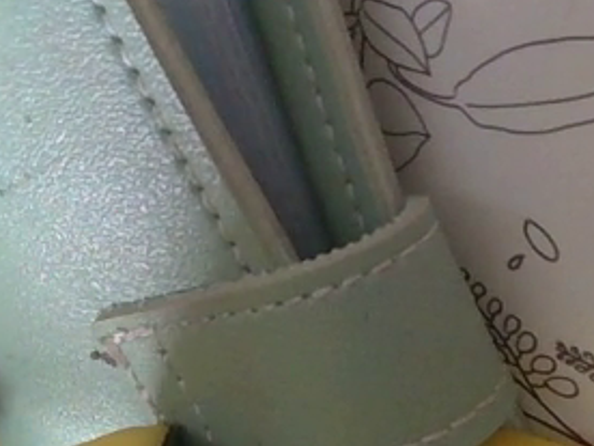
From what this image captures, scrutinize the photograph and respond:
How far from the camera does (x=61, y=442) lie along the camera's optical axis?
10.8 cm

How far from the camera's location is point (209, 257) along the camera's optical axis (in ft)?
0.261

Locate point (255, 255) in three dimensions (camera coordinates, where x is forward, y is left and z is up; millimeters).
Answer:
(77, 4, -3)

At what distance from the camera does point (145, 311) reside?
8.6cm

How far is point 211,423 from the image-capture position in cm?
8.7

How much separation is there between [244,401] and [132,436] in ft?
0.043

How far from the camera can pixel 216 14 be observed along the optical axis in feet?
0.256

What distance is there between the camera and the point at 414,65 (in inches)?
3.22

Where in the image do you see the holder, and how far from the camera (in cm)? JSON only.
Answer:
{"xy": [13, 164], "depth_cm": 8.8}

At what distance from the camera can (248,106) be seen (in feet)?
0.262

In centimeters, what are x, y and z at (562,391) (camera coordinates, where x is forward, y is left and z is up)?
(8.6, -2.7, -1.7)

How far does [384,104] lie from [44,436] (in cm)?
6.1

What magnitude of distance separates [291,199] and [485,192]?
19 millimetres

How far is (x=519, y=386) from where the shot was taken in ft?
0.295
